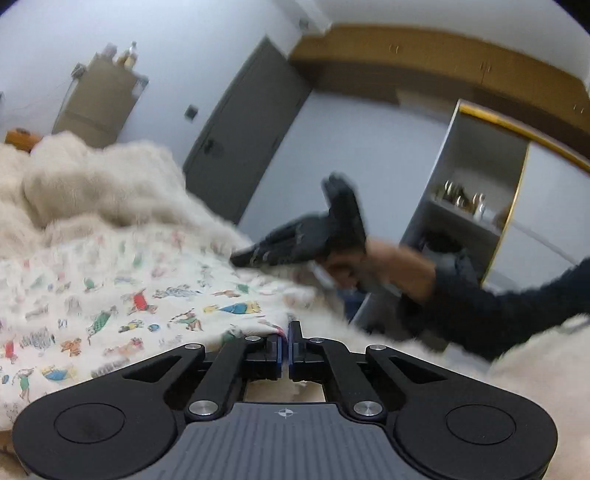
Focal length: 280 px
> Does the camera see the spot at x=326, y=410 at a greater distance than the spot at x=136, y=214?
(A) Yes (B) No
B
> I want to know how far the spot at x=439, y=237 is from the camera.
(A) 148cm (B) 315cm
A
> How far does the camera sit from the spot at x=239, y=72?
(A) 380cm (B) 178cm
B
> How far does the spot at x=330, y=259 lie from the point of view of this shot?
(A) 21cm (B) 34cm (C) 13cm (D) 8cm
B
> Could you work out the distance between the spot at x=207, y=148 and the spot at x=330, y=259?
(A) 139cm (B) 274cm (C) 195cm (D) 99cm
C
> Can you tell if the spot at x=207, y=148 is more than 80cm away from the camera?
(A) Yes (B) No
A
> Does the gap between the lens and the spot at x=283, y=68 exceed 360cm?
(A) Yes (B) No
B
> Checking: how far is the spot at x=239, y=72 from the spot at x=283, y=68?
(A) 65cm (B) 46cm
B
